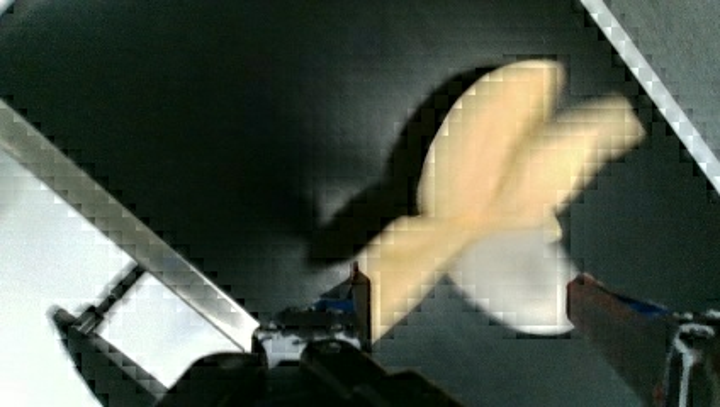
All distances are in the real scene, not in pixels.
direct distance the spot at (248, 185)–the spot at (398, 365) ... 117 millimetres.
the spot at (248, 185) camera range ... 242 millimetres.
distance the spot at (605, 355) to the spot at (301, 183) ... 148 millimetres.
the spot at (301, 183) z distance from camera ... 247 millimetres.
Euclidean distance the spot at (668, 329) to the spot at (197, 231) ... 188 millimetres.
